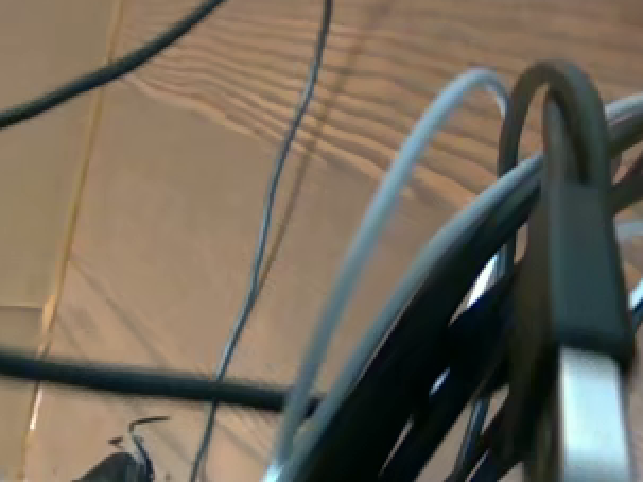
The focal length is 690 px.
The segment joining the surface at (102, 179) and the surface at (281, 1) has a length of 30 cm.
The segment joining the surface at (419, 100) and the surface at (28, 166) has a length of 48 cm.
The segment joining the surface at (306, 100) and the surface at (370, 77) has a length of 6 cm.
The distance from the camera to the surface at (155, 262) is 57 cm.
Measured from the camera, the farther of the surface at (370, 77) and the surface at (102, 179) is the surface at (102, 179).
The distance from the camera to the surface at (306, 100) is 43 cm.
